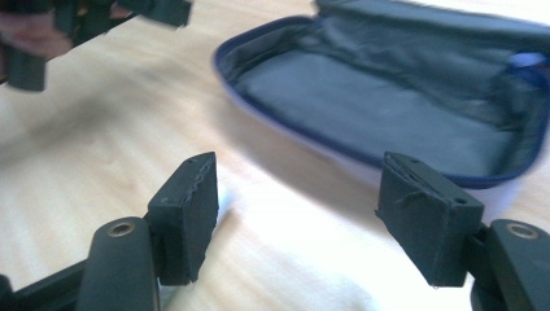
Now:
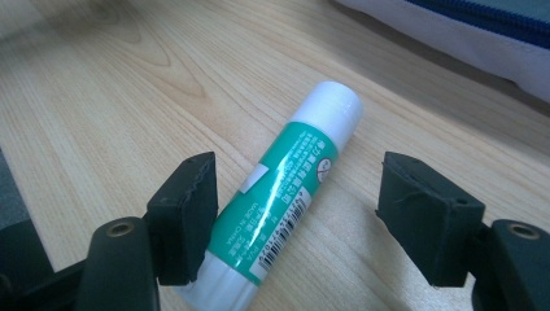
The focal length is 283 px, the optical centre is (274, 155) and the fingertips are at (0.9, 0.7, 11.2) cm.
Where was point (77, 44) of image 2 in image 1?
[47, 150]
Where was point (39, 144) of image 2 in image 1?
[5, 238]
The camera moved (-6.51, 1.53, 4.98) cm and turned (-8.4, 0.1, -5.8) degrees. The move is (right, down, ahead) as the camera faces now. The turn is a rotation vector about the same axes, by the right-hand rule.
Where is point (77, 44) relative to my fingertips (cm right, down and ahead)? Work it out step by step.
Same point in image 1: (47, 150)
Lens distortion: small
With the camera's turn undone = (47, 150) rotated by (8.4, -0.1, 5.8) degrees = (46, 85)
Shift in y = 85 - 44 = 41 px
Pixels from centre = 85 - 155 = -70 px
Depth = (focal length · move down - pixels from centre · move ahead) / shift = (283 · 1.53 - (-70) · 4.98) / 41 = (432.99 - (-348.6)) / 41 = 781.59 / 41 = 19.1 cm
Right of the camera ≈ -13.5 cm
Down from the camera ≈ -7.6 cm
From the fingertips = (right, down, depth) - fingertips = (-13.5, -7.6, 19.1) - (0.9, 0.7, 11.2) = (-14.4, -8.3, 7.9) cm
Between the fingers? no
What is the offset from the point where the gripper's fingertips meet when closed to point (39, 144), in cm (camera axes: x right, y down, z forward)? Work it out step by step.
Same point in image 1: (5, 238)
Lens distortion: small
With the camera's turn undone = (5, 238) rotated by (8.4, -0.1, 5.8) degrees = (6, 168)
Shift in x = 6 - 39 = -33 px
Pixels from centre = 6 - 274 = -268 px
Depth = (focal length · move right - pixels from centre · move ahead) / shift = (283 · (-6.51) - (-268) · 4.98) / (-33) = (-1842.33 - (-1334.64)) / (-33) = -507.69 / (-33) = 15.4 cm
Right of the camera = (x - centre x) · depth / focal length = (39 - 274) · 15.4 / 283 = -12.8 cm
Down from the camera = (y - centre y) · depth / focal length = (144 - 155) · 15.4 / 283 = -0.6 cm
From the fingertips = (right, down, depth) - fingertips = (-12.8, -0.6, 15.4) - (0.9, 0.7, 11.2) = (-13.7, -1.3, 4.2) cm
Between the fingers? no
